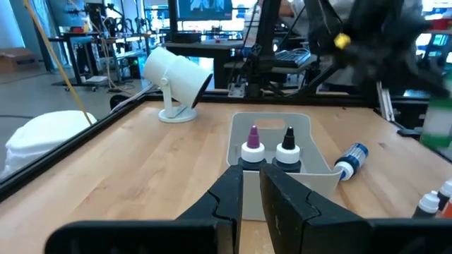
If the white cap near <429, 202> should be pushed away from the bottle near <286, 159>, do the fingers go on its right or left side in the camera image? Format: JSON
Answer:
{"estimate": "left"}
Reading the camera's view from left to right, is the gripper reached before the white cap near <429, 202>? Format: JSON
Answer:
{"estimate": "yes"}
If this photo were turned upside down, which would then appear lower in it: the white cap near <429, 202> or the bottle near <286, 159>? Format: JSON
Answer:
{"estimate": "the bottle"}
